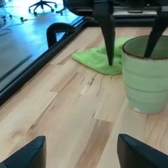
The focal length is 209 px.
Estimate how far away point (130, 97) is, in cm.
32.8
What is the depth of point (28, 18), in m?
4.365
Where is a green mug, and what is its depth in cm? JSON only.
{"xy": [152, 74], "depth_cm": 27.9}
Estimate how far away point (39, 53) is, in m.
2.823
